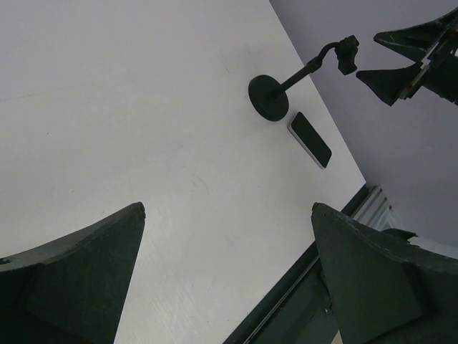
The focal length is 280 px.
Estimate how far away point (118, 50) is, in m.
0.465
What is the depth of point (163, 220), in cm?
43.0
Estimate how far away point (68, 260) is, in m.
0.080
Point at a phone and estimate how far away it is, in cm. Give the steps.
Pixel: (301, 128)
Endpoints: (293, 119), (328, 162)
Size in the image = sqrt((328 - 293)^2 + (162 - 119)^2) = 55 px
Actual size ≈ 14.3 cm
Depth = focal length * actual size / size in the image = 280 * 14.3 / 55 = 72.8 cm
